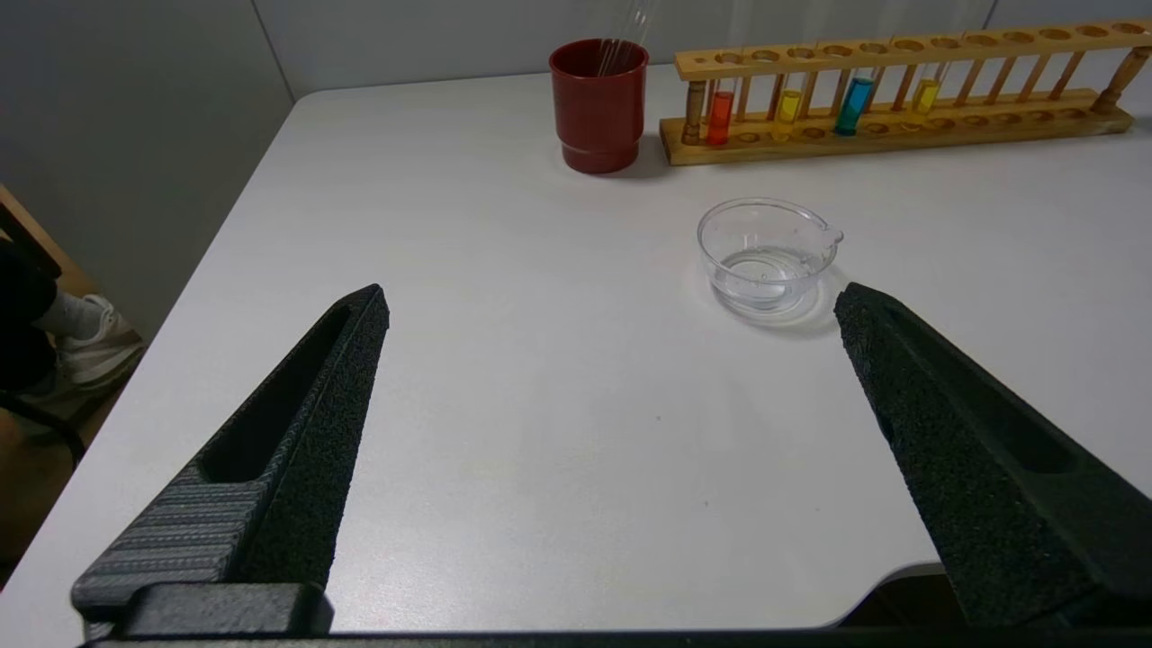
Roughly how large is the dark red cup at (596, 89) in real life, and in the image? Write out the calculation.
True span ≈ 11.4 cm
Edge pixels: (590, 173), (600, 39)
Span in the image = √((600 - 590)² + (173 - 39)²) = 134 px
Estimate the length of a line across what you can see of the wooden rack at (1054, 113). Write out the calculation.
True span ≈ 9.2 cm
Edge pixels: (903, 37), (911, 147)
Span in the image = √((911 - 903)² + (147 - 37)²) = 110 px
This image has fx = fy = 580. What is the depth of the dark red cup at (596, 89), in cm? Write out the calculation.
Distance = focal length · true span / span in the image = 580 · 11.4 / 134 = 49.3 cm
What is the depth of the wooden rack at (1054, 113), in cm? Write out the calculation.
Distance = focal length · true span / span in the image = 580 · 9.2 / 110 = 48.5 cm
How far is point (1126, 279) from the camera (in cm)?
38.4
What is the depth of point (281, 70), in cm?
66.6
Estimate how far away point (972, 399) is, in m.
0.088
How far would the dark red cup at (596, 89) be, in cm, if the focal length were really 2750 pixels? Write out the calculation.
Distance = focal length · true span / span in the image = 2750 · 11.4 / 134 = 234.0 cm
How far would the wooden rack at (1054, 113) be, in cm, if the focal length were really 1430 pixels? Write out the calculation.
Distance = focal length · true span / span in the image = 1430 · 9.2 / 110 = 119.6 cm
